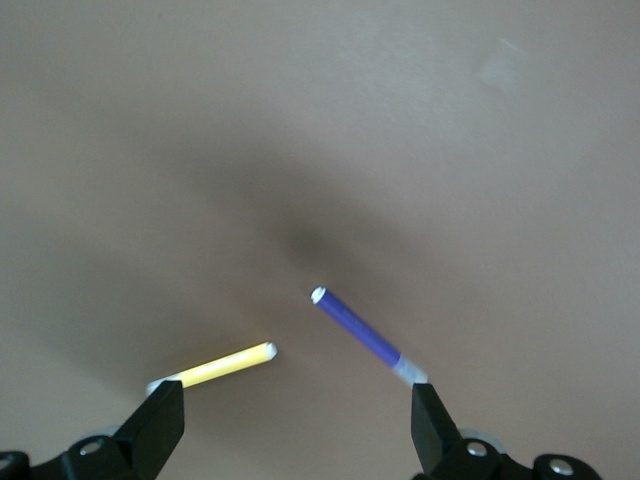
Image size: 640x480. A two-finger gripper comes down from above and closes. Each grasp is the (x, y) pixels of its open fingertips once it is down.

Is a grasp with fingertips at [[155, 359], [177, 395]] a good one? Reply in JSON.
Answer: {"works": false, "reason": "misses"}

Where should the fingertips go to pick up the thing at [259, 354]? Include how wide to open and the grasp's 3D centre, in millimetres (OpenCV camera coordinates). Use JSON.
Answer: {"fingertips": [[220, 346], [238, 376]], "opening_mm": 36, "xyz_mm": [-88, 111, 365]}

